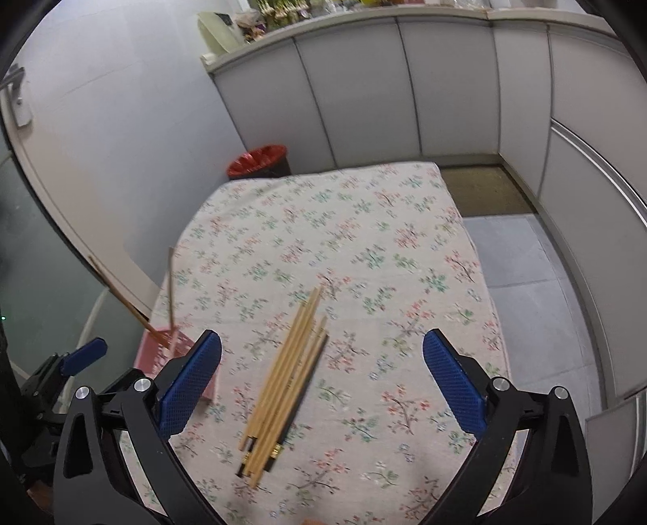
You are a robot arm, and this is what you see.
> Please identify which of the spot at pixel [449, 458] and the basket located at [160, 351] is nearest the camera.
the spot at pixel [449, 458]
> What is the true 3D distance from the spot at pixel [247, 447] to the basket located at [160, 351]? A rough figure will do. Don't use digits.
seven inches
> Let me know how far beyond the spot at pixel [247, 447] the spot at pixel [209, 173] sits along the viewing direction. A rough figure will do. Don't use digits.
twenty-four inches
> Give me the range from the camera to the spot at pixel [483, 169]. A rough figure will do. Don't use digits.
thirty-seven inches
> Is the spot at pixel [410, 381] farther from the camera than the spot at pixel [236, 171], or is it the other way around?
the spot at pixel [236, 171]
